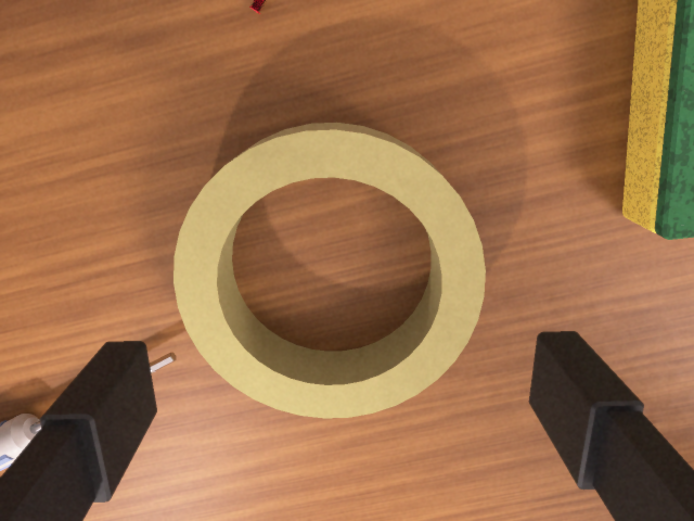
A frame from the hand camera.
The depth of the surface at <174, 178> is 18.4 cm.
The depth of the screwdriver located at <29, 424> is 21.0 cm.
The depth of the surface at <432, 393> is 21.5 cm.
